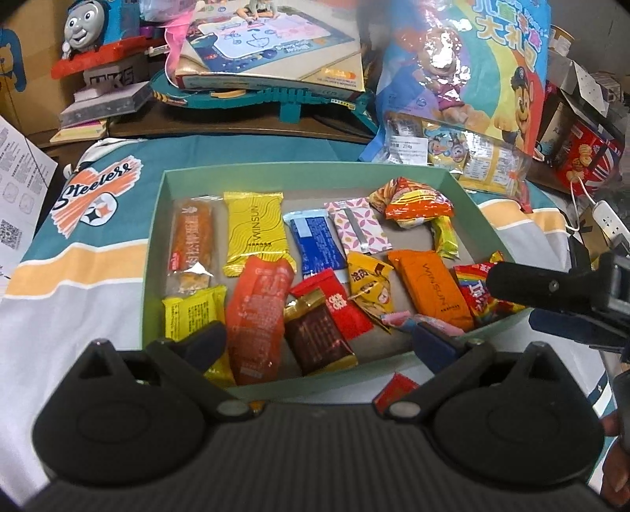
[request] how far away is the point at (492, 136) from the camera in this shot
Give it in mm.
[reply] It's about 408 mm away.
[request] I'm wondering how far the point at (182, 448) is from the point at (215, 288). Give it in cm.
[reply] Somewhere around 19.8 cm.
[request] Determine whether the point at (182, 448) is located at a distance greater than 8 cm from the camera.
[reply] No.
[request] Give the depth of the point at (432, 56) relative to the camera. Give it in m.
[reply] 0.374 m from the camera.
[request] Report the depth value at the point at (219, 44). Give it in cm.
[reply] 37.0 cm.
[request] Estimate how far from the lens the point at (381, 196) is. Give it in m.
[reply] About 0.367 m.
